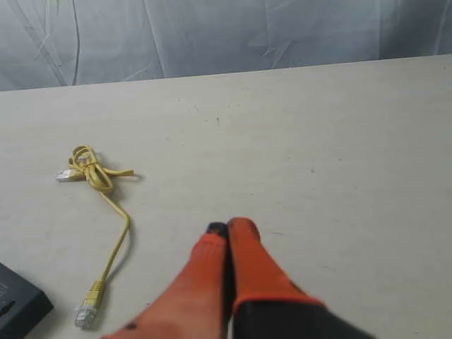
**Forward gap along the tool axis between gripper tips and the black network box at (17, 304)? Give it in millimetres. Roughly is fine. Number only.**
118

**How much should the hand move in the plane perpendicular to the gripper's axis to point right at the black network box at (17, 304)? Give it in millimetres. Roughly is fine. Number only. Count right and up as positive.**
(-163, -132)

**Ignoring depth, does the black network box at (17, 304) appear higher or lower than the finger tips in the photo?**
lower

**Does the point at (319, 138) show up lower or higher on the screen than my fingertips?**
higher

